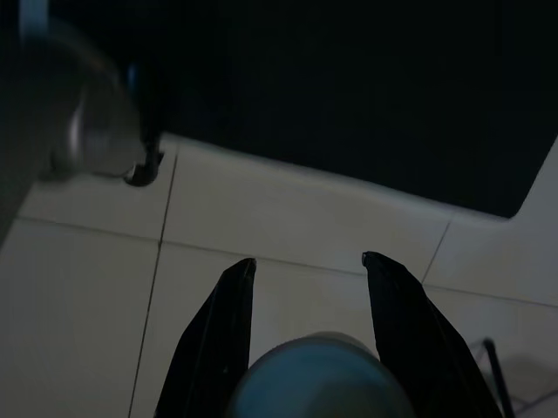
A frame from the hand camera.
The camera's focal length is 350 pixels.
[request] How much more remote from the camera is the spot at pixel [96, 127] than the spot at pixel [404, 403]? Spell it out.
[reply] Seventeen centimetres
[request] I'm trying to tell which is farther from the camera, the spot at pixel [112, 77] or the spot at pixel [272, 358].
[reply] The spot at pixel [112, 77]
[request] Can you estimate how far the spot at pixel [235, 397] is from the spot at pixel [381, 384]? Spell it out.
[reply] Three centimetres
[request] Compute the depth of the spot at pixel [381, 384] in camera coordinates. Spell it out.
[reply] Seven centimetres
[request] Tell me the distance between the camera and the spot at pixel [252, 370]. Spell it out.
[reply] Seven centimetres
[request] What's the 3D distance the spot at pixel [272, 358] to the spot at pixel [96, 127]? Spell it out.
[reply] Twenty-two centimetres
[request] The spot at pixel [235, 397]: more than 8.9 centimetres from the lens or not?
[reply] No
